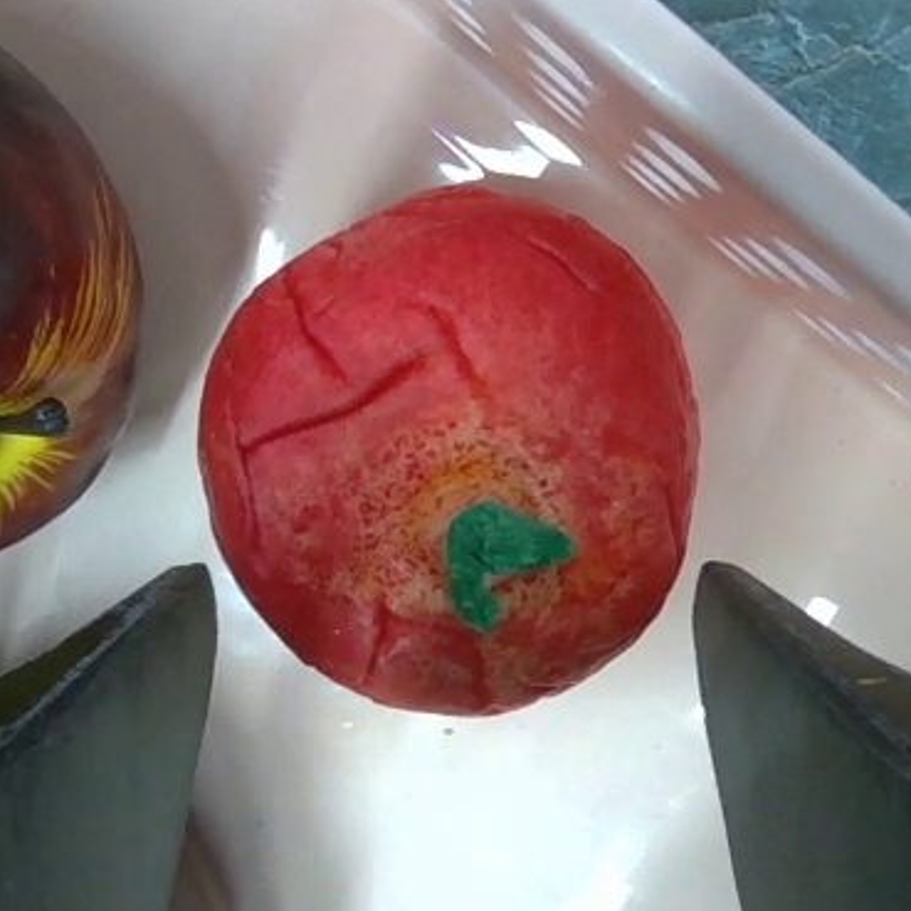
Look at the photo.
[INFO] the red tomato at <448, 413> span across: 5.6 cm.
